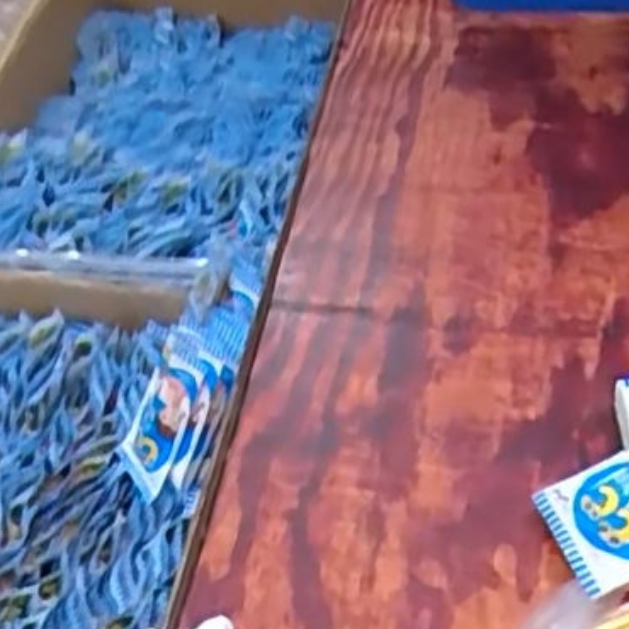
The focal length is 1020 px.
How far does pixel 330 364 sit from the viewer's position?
0.570 meters

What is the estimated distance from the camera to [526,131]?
72.0 centimetres

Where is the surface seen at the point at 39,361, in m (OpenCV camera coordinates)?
(-0.205, 0.037, 0.780)

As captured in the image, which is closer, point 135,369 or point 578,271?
point 578,271

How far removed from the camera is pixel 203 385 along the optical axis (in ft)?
2.115

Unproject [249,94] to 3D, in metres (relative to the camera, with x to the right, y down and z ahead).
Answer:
(-0.066, -0.225, 1.098)

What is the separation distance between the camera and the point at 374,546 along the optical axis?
47.5 cm

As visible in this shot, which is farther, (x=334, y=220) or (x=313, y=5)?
(x=313, y=5)

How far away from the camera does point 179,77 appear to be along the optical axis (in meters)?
1.119

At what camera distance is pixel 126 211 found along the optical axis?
848 millimetres

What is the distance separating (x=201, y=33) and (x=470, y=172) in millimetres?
564

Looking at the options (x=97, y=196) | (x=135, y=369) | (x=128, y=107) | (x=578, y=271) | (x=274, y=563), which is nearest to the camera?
(x=274, y=563)

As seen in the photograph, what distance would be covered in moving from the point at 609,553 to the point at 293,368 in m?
0.212

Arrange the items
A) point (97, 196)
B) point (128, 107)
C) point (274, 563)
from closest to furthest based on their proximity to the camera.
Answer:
point (274, 563)
point (97, 196)
point (128, 107)

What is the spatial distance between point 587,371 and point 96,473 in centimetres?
34.7

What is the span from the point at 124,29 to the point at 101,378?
21.87 inches

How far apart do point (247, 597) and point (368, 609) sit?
0.185ft

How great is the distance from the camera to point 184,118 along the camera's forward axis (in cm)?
106.7

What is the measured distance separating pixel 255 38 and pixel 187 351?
61.9 cm

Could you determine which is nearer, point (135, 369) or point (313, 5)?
point (135, 369)

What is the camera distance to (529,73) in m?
0.775

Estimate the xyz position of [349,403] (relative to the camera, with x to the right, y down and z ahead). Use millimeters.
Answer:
(19, 48, 545)

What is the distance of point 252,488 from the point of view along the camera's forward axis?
509 mm
